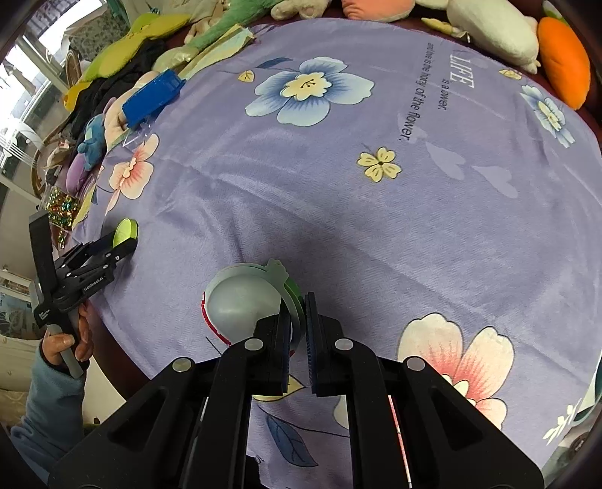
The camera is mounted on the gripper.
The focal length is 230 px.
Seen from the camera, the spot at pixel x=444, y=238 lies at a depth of 0.161 metres.
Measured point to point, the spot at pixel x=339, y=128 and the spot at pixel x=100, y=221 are 0.419 metres apart.
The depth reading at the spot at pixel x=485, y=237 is 0.150 metres.
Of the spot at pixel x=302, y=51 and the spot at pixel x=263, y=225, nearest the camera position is the spot at pixel x=263, y=225.
